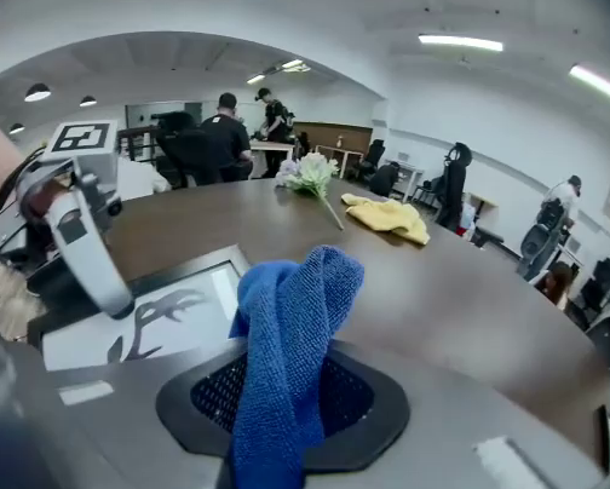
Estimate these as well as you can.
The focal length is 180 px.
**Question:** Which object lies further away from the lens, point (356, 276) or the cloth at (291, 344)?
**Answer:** point (356, 276)

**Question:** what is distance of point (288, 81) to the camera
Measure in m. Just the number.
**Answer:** 4.838

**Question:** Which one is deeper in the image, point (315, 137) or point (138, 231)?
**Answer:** point (315, 137)

